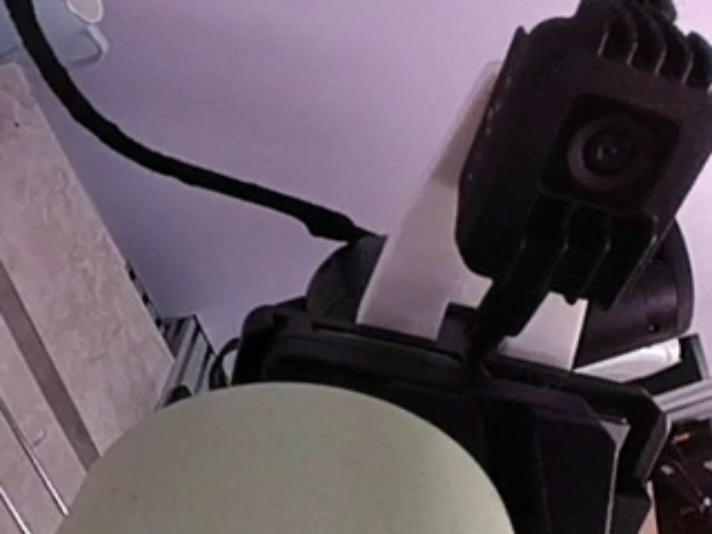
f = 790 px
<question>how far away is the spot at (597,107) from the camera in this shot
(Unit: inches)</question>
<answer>It's roughly 4.7 in from the lens.</answer>
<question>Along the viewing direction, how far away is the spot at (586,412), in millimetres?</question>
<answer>I'd say 154 mm.</answer>
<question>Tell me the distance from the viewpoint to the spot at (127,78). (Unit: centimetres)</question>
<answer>71.5 cm from the camera.</answer>
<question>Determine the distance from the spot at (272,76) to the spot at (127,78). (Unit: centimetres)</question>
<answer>Estimated: 13.9 cm.</answer>
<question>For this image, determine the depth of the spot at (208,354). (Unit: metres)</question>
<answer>It's about 0.857 m away.</answer>
